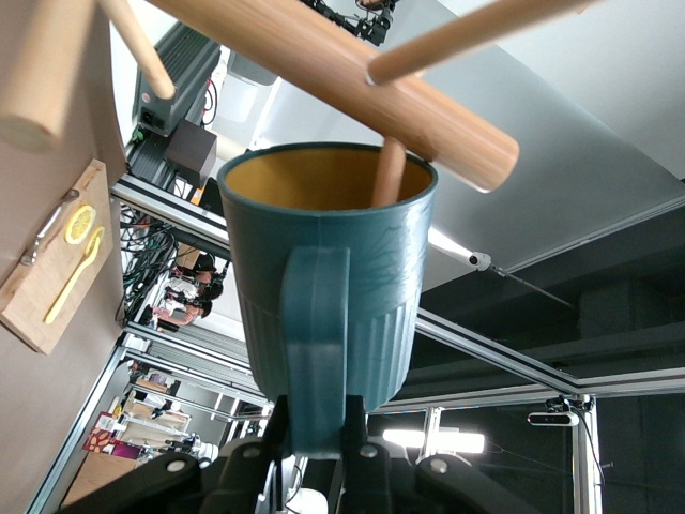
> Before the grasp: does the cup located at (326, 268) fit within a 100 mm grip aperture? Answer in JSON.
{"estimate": true}
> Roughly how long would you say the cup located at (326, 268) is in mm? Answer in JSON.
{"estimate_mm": 121}
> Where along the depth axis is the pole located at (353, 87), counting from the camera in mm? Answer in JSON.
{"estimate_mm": 144}
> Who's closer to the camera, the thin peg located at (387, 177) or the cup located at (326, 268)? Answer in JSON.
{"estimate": "cup"}
